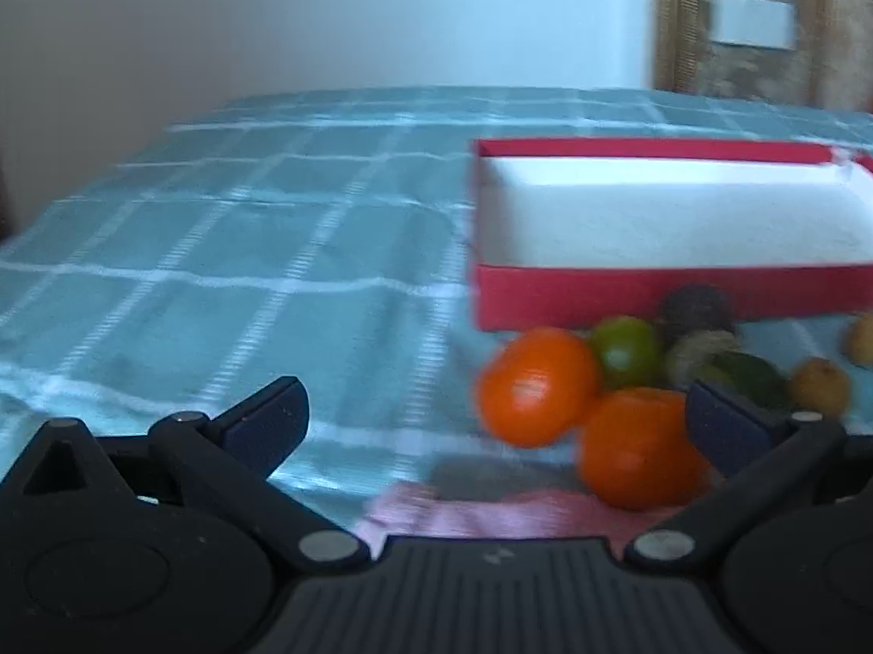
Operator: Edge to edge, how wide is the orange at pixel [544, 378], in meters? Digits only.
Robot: 0.043
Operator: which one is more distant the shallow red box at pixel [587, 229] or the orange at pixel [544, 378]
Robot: shallow red box
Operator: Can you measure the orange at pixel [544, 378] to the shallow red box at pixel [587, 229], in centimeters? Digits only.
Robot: 18.3
